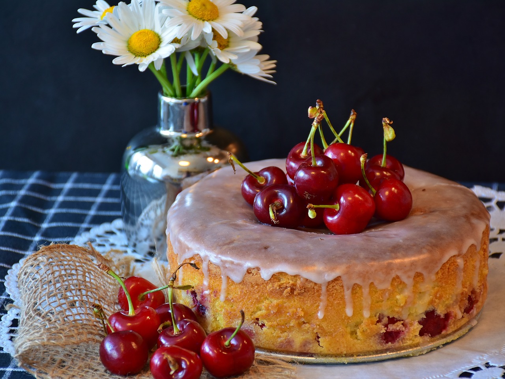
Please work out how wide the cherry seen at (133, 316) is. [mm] 22 millimeters
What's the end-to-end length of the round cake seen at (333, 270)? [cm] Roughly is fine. 15 centimeters
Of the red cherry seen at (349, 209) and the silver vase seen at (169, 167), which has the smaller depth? The red cherry
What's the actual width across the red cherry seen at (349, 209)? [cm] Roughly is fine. 3 centimeters
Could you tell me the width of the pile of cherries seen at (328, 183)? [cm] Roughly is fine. 8 centimeters
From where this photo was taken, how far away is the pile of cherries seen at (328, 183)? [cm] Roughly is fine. 45 centimeters
